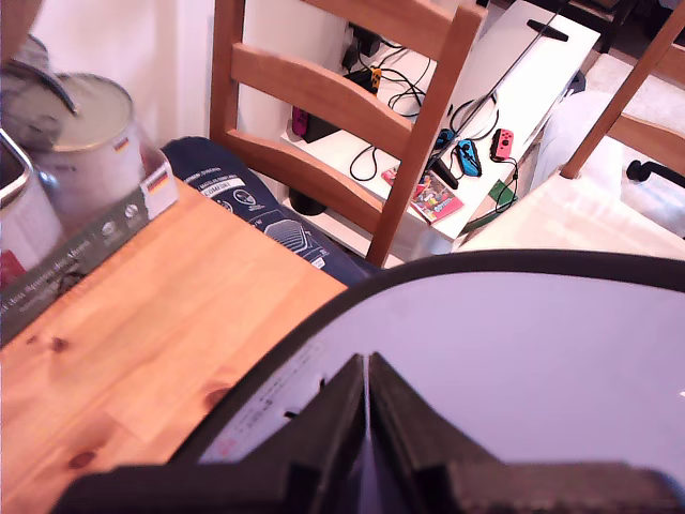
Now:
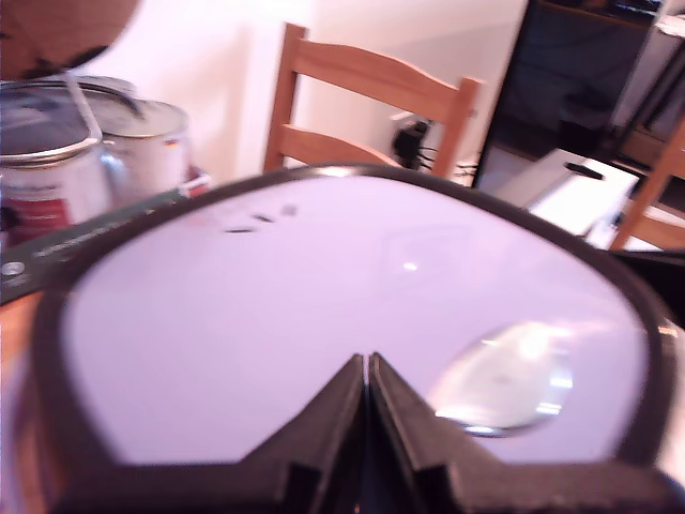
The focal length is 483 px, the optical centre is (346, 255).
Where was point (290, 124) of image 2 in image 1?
[243, 44]
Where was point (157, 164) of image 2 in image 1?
[110, 172]
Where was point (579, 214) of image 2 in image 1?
[544, 88]
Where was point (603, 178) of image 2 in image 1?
[568, 39]
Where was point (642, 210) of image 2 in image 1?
[620, 108]
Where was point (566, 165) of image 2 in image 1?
[530, 24]
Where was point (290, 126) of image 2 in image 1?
[244, 48]
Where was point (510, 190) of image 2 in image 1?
[474, 62]
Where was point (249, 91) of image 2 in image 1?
[184, 0]
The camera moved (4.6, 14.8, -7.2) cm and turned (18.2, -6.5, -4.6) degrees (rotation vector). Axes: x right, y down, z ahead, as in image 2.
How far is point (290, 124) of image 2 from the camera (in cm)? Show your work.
Match in image 1: (243, 44)
Lens distortion: small
With the camera's turn undone = (243, 44) rotated by (-18.2, 6.5, 4.6) degrees = (315, 207)
Shift in y = 207 − 124 = 83 px
Pixels from centre = 207 − 255 = -48 px
Depth = (focal length × move down − pixels from centre × move ahead) ÷ shift = (483 × 14.8 − (-48) × (-7.2)) ÷ 83 = (7148.4 − 345.6) ÷ 83 = 6802.8 ÷ 83 = 82.0 cm
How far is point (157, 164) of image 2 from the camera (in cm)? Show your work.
Match in image 1: (110, 172)
Lens distortion: small
With the camera's turn undone = (110, 172) rotated by (-18.2, 6.5, 4.6) degrees = (177, 311)
Shift in y = 311 − 164 = 147 px
Pixels from centre = 311 − 255 = 56 px
Depth = (focal length × move down − pixels from centre × move ahead) ÷ shift = (483 × 14.8 − 56 × (-7.2)) ÷ 147 = (7148.4 − (-403.2)) ÷ 147 = 7551.6 ÷ 147 = 51.4 cm
